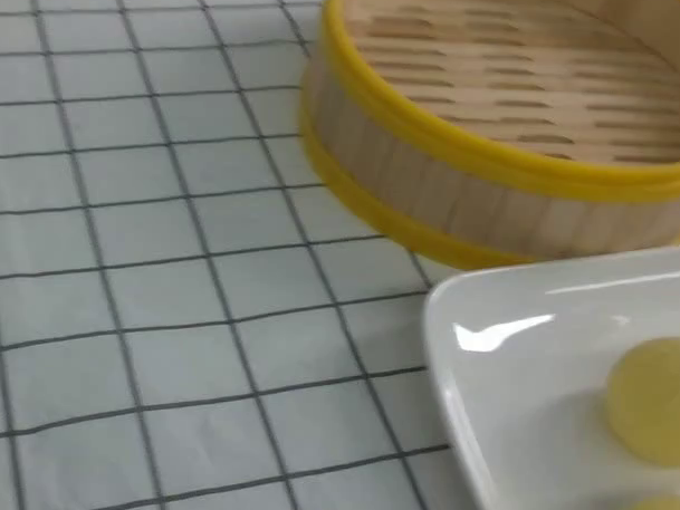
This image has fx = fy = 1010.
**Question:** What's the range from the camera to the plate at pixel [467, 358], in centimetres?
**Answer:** 41.8 cm

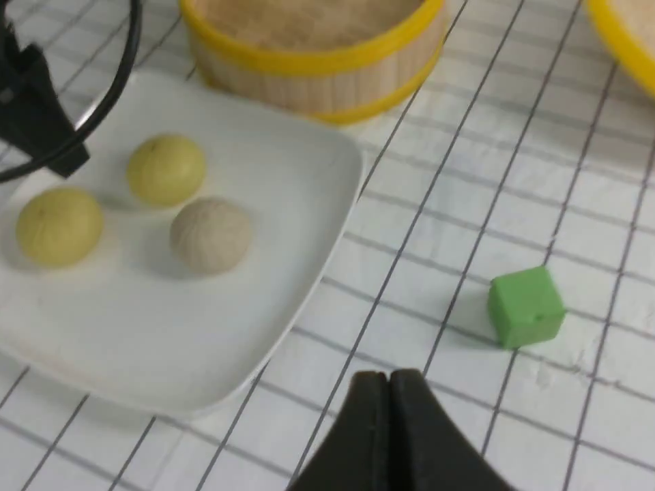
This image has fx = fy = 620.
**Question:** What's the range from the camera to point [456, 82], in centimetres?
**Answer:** 51.5 cm

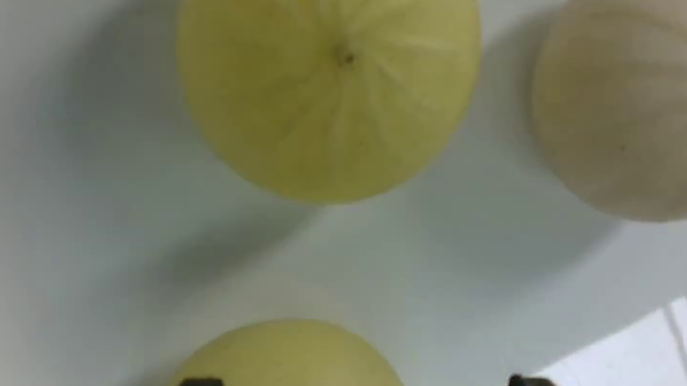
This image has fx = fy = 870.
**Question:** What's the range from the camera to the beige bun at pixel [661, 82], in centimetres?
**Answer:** 15.3 cm

